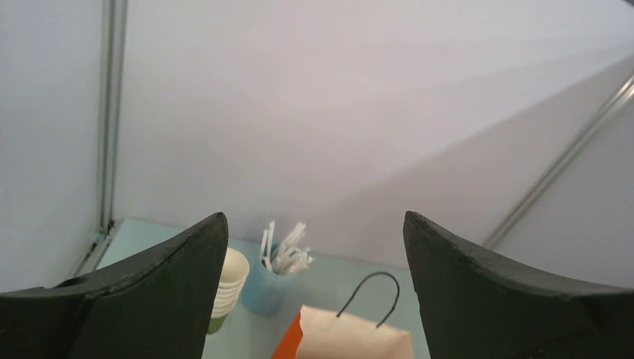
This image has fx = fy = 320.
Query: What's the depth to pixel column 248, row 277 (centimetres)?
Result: 81.3 cm
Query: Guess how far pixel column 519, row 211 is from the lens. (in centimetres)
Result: 104.9 cm
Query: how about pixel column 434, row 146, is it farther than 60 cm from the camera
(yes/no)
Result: Yes
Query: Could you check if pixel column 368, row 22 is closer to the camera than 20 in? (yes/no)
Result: No
